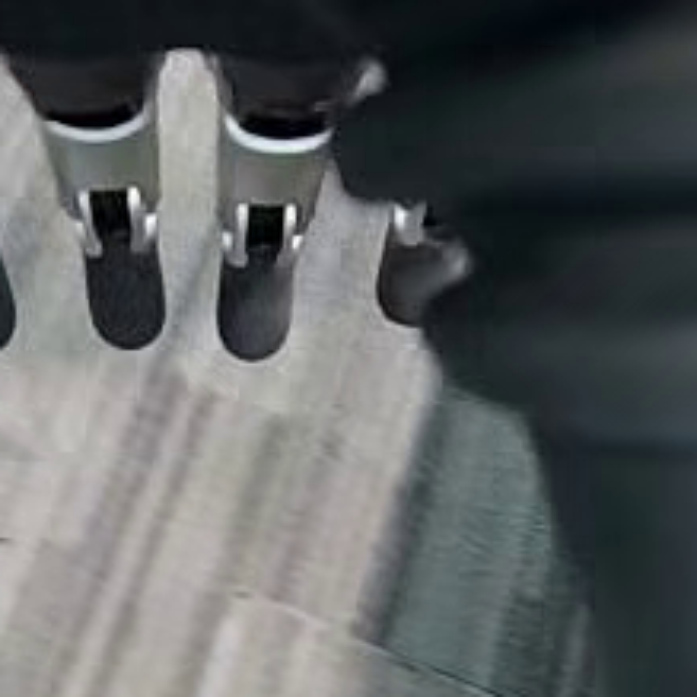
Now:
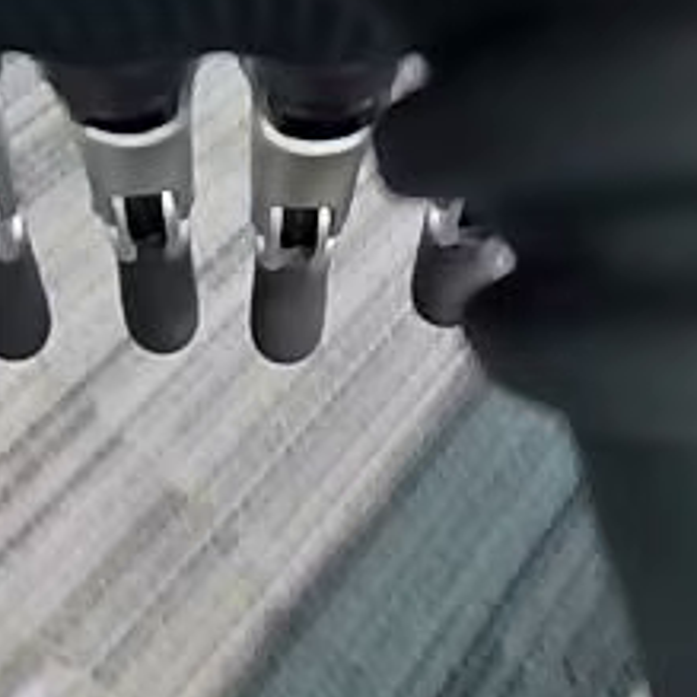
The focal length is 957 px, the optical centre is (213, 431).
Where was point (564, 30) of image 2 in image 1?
on the gripper
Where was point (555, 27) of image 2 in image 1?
on the gripper
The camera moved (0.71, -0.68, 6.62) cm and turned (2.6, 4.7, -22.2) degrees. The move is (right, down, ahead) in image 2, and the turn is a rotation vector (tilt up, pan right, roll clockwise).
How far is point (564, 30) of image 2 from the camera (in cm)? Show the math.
In image 1: it moves with the camera, so can't triangulate
Depth ≈ 5.6 cm
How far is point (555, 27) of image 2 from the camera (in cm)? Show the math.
In image 1: it moves with the camera, so can't triangulate
Depth ≈ 5.7 cm
